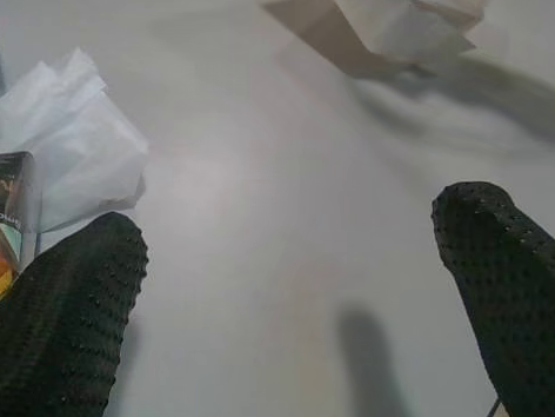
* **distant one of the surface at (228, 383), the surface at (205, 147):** The surface at (205, 147)
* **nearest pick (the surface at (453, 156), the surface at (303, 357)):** The surface at (303, 357)
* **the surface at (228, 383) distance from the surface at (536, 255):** 9.6cm
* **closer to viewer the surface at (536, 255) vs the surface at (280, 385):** The surface at (536, 255)
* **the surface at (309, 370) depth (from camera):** 14.7cm
